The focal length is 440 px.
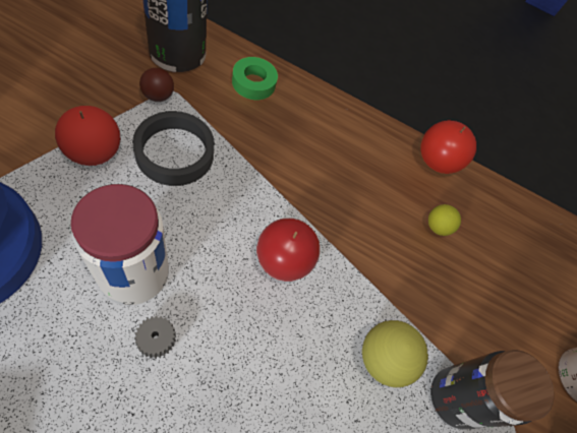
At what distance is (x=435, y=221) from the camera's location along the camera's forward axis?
55.2 centimetres

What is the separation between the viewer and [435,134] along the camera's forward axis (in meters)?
0.583

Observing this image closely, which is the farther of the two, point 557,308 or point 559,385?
point 557,308

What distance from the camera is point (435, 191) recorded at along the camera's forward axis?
23.93 inches

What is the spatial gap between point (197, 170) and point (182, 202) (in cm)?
4.3

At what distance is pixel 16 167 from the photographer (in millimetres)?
513

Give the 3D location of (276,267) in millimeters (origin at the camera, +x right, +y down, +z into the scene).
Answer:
(-13, 53, 462)

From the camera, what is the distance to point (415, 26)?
2161 mm

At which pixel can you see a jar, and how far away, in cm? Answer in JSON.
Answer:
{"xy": [121, 242], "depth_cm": 35.6}

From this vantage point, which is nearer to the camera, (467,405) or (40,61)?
(467,405)

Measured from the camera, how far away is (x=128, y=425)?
41.4 cm

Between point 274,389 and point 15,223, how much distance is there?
0.307 m

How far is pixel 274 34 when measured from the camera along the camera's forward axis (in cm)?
195.3

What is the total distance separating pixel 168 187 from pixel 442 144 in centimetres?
35.1

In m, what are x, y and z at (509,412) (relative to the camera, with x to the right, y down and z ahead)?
(0.184, 0.163, 0.368)

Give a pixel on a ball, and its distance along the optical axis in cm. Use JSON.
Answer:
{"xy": [157, 84], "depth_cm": 55.5}

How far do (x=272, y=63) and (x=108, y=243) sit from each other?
414 mm

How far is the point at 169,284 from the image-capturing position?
1.579 feet

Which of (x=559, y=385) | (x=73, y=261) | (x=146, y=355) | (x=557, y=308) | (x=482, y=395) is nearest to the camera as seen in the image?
(x=482, y=395)
